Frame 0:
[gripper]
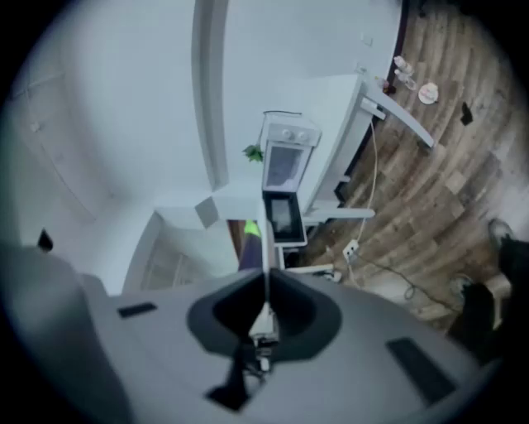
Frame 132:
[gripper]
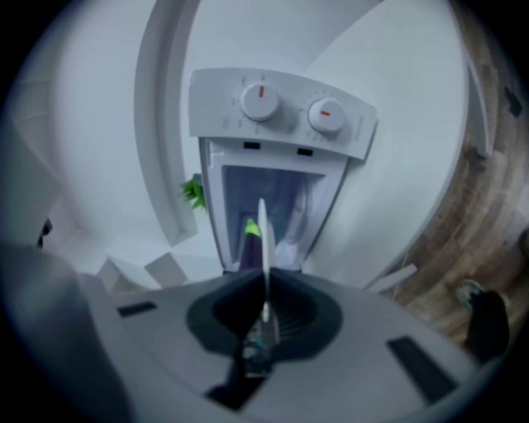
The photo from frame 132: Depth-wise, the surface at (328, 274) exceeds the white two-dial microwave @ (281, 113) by 11.2 cm.
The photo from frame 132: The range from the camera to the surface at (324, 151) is 17.8 cm.
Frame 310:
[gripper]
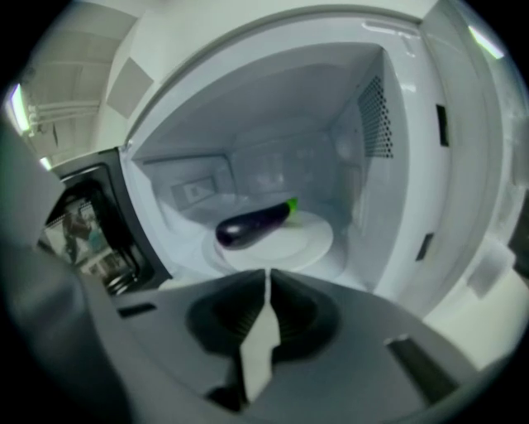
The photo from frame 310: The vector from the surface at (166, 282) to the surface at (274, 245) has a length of 20.0 cm.
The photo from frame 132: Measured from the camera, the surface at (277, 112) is 11.7 cm away.
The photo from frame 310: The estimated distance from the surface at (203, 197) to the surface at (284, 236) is 21.1 cm.
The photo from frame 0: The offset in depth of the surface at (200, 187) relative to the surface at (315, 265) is -71.3 cm.
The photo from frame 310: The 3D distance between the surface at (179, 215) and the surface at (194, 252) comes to 7.7 cm.
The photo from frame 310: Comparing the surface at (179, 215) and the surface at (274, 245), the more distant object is the surface at (179, 215).
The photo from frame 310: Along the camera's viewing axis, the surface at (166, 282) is 16.4 cm out.
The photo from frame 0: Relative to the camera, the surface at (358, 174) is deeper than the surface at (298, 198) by 26.0 cm.
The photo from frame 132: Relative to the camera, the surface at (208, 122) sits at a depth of 11.6 cm.
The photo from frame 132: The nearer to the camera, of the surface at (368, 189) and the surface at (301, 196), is the surface at (368, 189).
